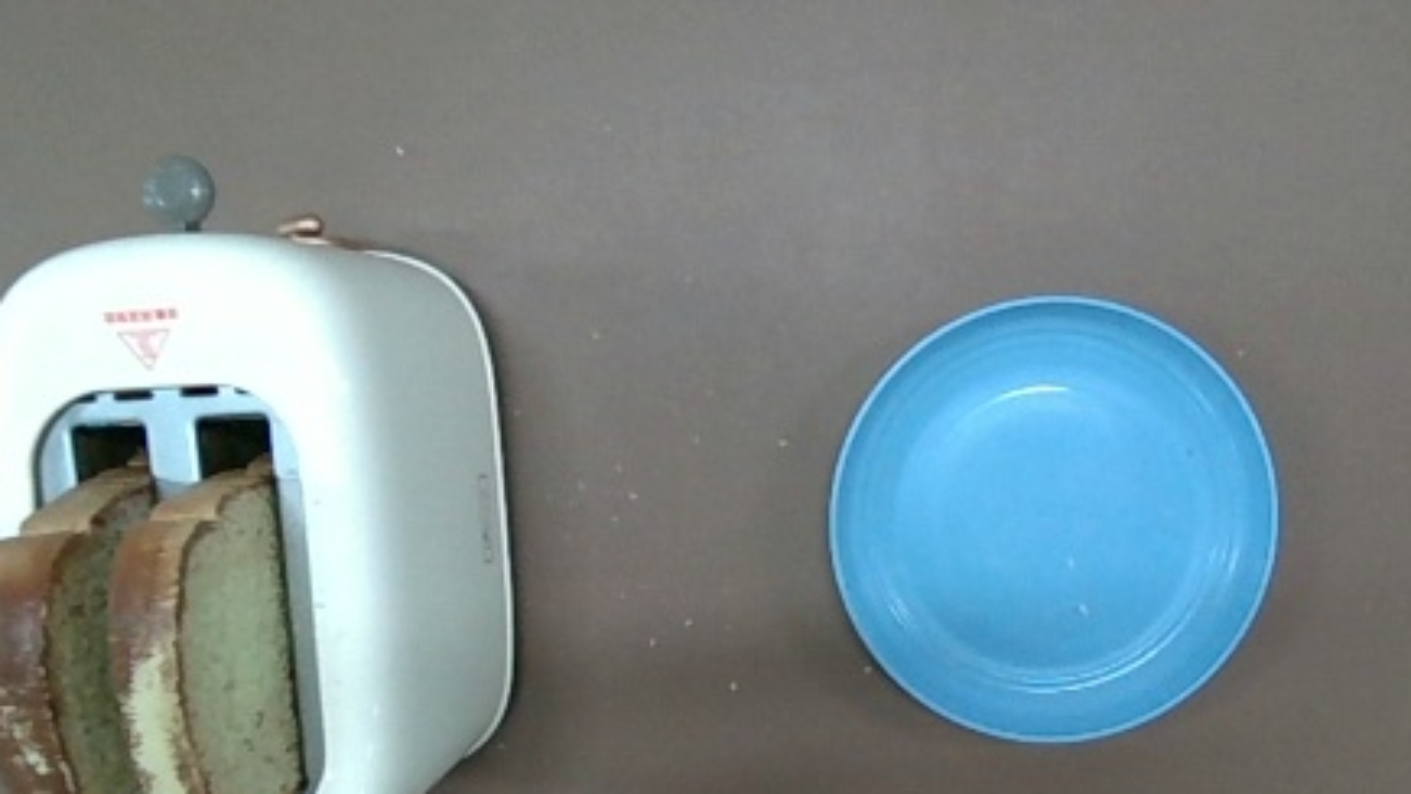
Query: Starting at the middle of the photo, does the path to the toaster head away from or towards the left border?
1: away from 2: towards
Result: 2
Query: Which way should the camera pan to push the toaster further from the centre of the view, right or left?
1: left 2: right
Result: 2
